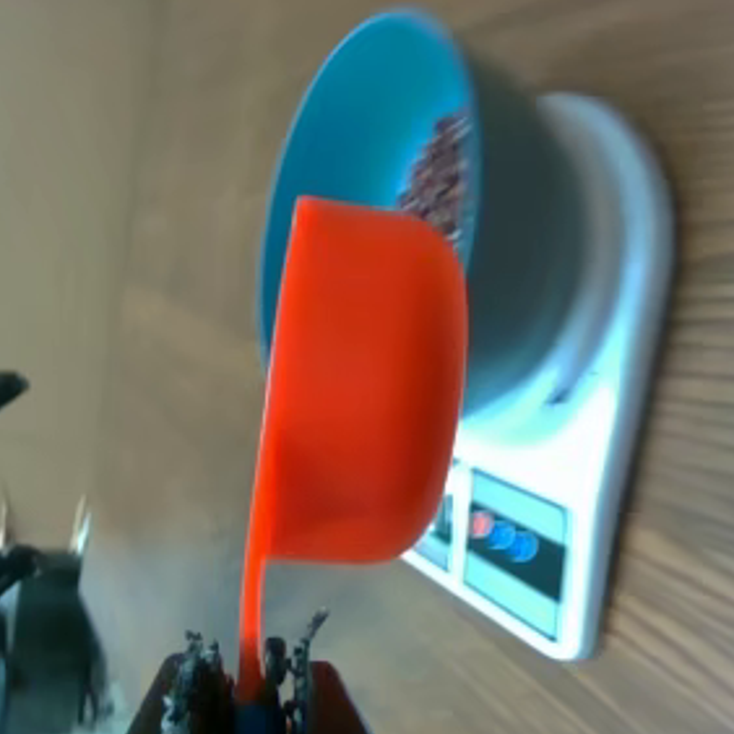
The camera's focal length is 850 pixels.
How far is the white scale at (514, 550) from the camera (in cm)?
34.0
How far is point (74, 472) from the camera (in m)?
1.159
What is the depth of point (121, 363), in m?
1.091
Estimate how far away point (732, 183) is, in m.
0.294
